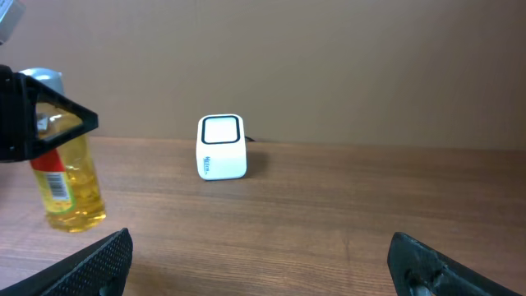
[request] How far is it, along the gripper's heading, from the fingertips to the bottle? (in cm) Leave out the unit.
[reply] 14.0
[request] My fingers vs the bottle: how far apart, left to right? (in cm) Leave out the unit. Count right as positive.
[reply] -18.3
